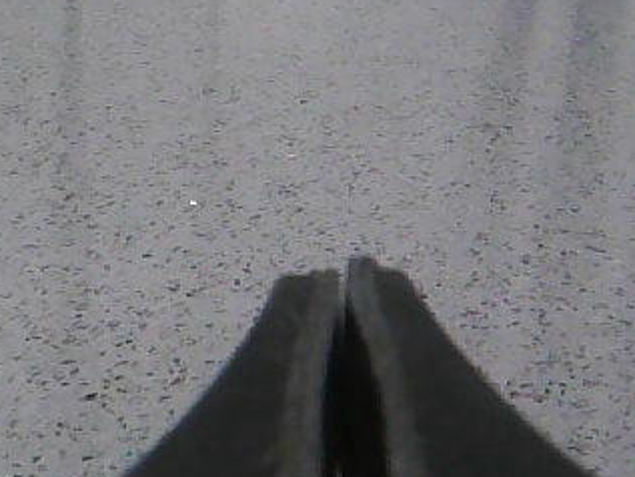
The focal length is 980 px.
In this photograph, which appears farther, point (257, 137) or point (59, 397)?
point (257, 137)

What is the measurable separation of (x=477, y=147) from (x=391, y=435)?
29.1 centimetres

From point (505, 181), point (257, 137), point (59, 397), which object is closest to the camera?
point (59, 397)

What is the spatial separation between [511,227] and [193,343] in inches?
4.37

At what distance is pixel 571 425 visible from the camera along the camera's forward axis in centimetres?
23.3

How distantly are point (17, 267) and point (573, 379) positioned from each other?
0.161m

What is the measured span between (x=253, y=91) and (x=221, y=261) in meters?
0.140

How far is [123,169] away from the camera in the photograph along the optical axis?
35.3cm

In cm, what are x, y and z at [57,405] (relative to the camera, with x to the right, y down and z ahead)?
(-6.1, 3.9, 24.2)

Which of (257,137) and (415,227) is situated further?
(257,137)

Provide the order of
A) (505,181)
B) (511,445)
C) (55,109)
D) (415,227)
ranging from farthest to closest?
(55,109), (505,181), (415,227), (511,445)

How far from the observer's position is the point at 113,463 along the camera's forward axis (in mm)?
225

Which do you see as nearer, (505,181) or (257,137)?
(505,181)

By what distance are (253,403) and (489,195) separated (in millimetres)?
254

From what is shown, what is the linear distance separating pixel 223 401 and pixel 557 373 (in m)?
0.175

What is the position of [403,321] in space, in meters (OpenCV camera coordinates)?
(0.009, 0.009, 0.106)

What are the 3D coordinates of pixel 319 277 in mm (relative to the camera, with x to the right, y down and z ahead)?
(0, 5, 119)

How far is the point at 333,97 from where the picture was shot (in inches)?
16.18

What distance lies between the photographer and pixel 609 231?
31.0cm

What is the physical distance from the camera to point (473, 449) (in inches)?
3.13

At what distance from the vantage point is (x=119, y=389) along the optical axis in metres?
0.247

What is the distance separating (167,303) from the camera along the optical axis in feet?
0.914

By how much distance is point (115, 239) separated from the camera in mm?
309
